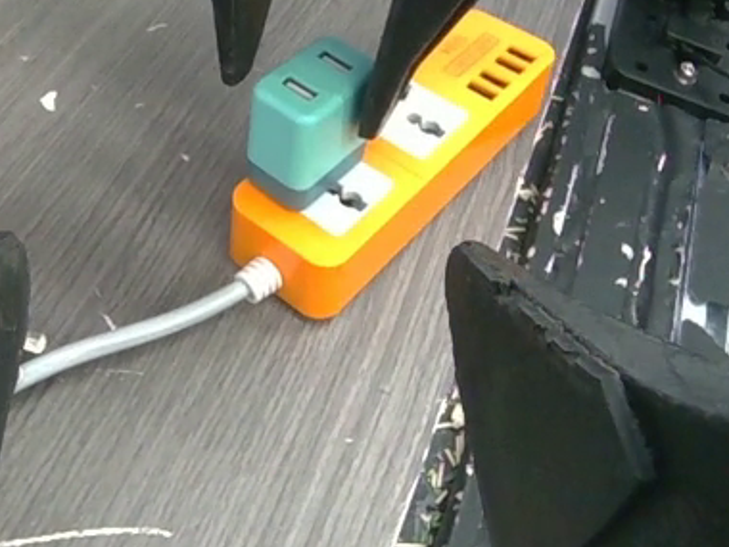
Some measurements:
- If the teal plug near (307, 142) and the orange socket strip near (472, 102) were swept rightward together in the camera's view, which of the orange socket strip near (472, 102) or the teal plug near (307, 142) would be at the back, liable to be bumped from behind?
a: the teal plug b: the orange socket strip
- a
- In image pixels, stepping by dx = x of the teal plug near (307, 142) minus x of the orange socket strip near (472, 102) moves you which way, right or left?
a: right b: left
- b
